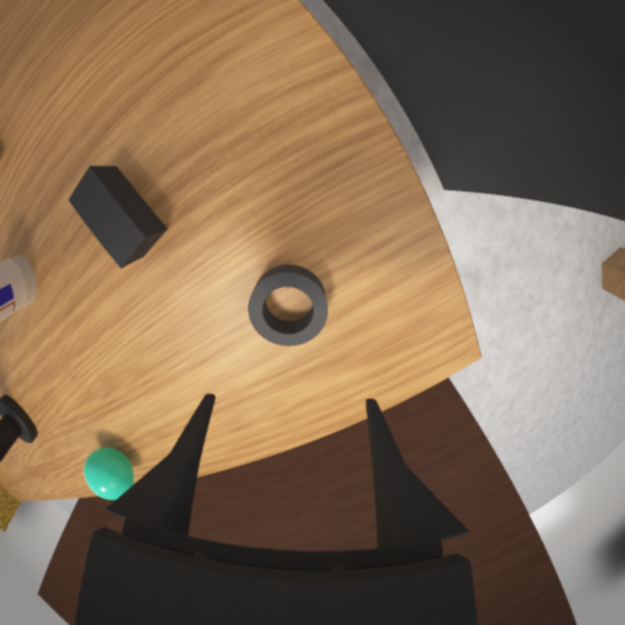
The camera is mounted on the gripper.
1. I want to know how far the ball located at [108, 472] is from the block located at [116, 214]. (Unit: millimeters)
275
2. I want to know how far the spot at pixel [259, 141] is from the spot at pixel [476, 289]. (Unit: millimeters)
1017
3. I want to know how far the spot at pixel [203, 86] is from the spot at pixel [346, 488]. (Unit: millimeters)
580
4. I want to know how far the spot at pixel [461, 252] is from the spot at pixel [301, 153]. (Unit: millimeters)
901
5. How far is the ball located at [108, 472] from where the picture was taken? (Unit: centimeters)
22.1
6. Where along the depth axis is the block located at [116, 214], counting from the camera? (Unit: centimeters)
13.2
